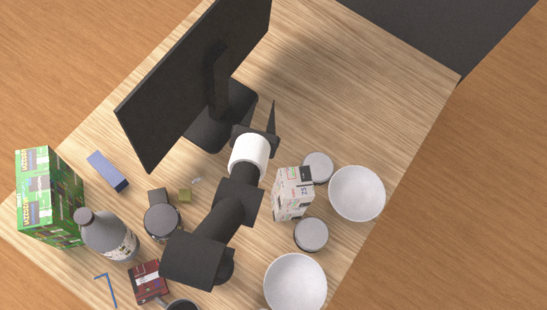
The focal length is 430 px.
Q: What distance separates the bottle located at [107, 234] from the camera (centimetres)? Round it. Just the number.
A: 80
Q: What distance separates the jar located at [162, 222] from the camera (centimetres)? Round it. Just the number.
A: 94
Q: What distance separates the can located at [311, 234] from the camera (centimetres)? Round it. Just the number.
A: 102
Q: What distance separates the box located at [48, 197] from the camera (centimetres)? Round it. Just the number.
A: 81
Q: What distance separates the spot at [467, 222] from the camera (centimetres)? Round it. Just the number.
A: 181
Q: What distance separates the spot at [274, 277] from the camera (centimetres)? Round it. Just the number.
A: 100
